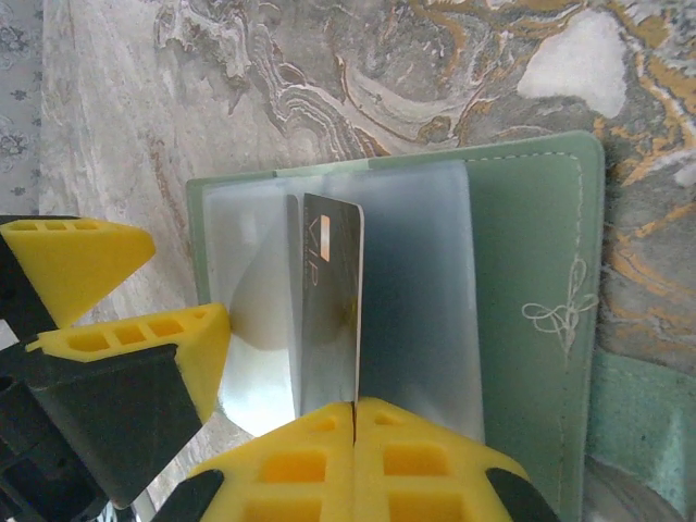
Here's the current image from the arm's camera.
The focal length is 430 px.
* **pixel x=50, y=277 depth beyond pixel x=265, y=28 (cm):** 4.2
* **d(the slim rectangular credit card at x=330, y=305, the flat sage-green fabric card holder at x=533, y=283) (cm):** 4.8
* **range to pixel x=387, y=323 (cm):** 10.9
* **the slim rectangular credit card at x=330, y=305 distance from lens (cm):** 10.7
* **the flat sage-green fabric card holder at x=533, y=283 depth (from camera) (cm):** 9.1
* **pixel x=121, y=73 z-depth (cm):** 26.8
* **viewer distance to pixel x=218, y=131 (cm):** 18.4
